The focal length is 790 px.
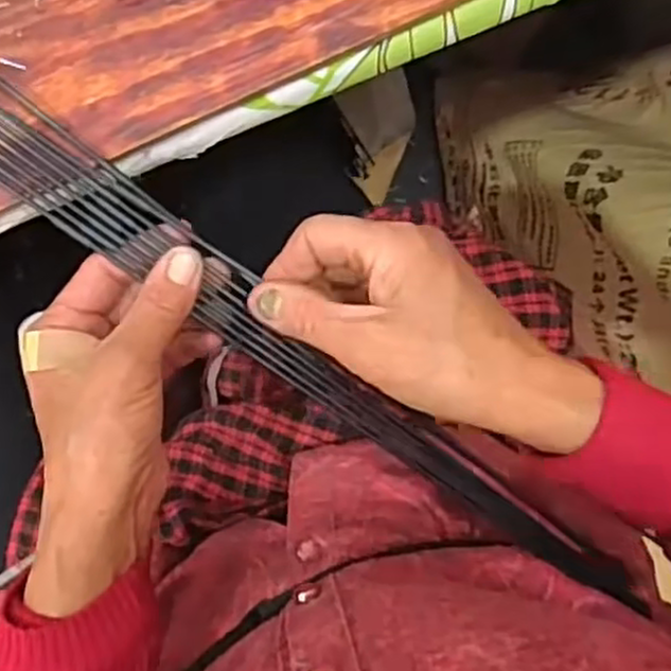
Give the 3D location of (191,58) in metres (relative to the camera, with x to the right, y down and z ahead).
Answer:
(-0.068, -0.131, 0.356)

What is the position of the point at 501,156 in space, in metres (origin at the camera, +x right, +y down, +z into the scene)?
(0.192, -0.214, 0.952)

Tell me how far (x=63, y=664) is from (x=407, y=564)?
163 millimetres

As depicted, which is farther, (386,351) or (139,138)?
(139,138)

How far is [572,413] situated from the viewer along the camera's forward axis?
316 millimetres

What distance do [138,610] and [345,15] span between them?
28.3 centimetres

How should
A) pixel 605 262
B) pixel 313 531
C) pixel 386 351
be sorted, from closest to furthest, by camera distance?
pixel 386 351
pixel 313 531
pixel 605 262

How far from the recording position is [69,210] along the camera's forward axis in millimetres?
350

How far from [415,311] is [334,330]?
0.035 m

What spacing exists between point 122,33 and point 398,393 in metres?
0.209

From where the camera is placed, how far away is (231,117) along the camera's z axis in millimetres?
385

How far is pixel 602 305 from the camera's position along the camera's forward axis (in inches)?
32.36

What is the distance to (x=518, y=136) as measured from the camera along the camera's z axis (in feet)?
3.020

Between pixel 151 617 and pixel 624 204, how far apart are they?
57.6cm

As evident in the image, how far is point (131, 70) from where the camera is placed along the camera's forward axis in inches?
13.94

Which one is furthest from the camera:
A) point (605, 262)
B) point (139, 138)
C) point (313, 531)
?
point (605, 262)

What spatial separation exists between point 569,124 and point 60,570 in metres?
0.769

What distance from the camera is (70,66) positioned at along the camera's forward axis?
35.1cm

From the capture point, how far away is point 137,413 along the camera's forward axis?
0.323 meters

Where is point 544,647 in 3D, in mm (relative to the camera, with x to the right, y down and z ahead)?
(60, 92, 255)

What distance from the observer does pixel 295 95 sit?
387mm

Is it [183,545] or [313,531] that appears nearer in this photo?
[313,531]

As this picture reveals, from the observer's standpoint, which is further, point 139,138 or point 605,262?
point 605,262
